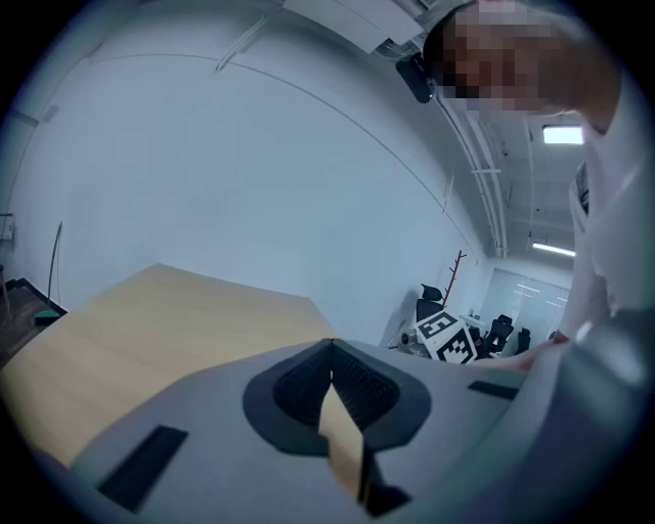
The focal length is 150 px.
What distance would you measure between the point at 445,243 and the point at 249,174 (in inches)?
92.26

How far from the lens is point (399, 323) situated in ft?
5.488

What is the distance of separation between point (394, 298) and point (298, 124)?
1.696 metres

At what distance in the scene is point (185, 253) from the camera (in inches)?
26.68

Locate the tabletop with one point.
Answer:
(154, 329)

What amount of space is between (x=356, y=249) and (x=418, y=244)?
0.825 meters

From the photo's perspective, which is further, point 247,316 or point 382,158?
point 382,158

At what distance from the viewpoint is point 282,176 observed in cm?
82.9

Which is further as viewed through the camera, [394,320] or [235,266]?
[394,320]

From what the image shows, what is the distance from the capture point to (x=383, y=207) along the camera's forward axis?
119.8 centimetres

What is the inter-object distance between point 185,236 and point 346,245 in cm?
101.5

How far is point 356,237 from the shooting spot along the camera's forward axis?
3.750 feet

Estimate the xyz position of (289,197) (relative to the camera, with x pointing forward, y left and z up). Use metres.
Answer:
(0.872, 0.229, 0.388)

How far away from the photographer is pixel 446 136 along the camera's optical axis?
1490mm

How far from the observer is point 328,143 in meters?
0.894

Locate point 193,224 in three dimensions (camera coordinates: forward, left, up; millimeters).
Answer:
(672, 721, 200)

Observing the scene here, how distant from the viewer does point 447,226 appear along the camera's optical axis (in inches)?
69.87

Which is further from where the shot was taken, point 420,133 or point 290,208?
point 420,133
